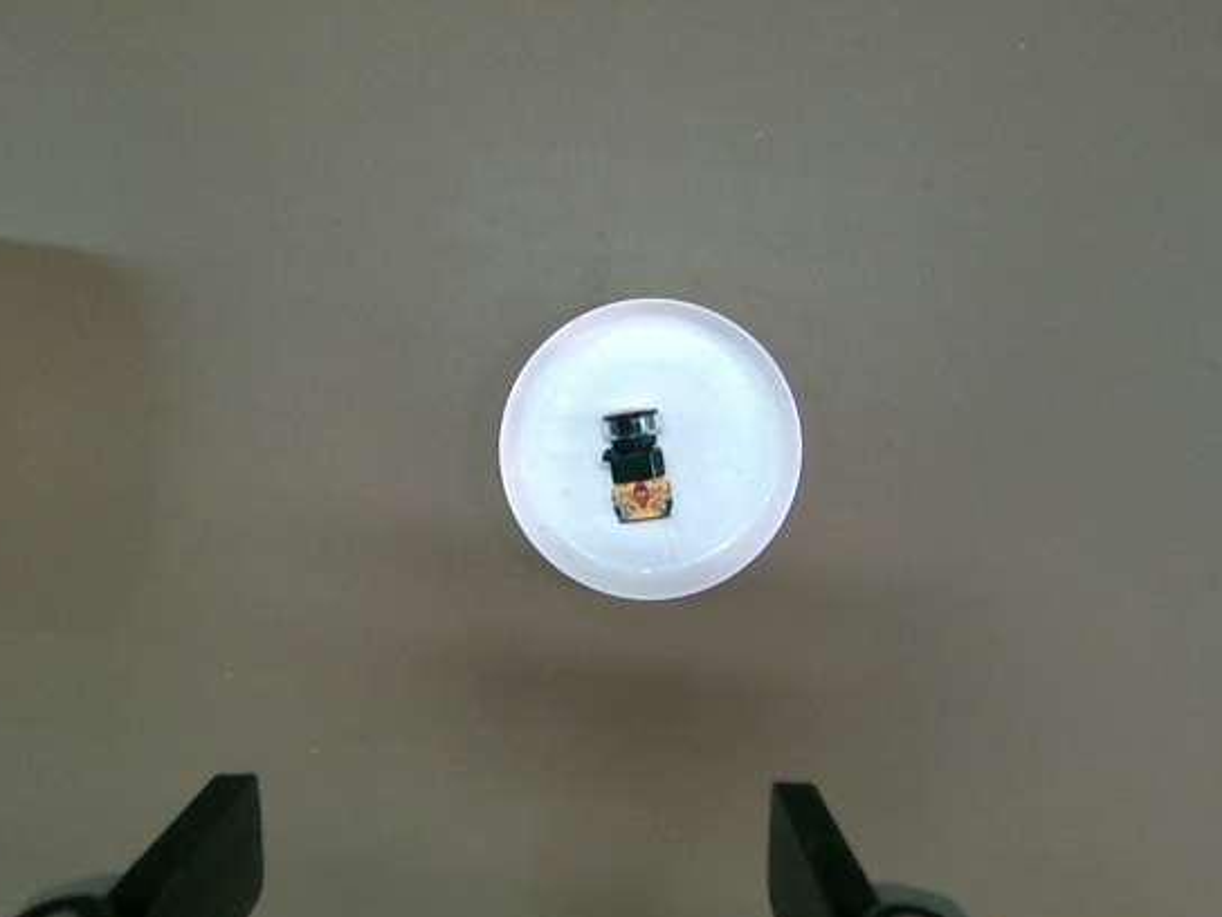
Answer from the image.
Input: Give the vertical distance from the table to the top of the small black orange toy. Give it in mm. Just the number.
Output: 24
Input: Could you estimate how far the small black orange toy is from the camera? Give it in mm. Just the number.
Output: 537
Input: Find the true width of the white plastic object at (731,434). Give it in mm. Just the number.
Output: 186
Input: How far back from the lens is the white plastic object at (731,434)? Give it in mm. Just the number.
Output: 543
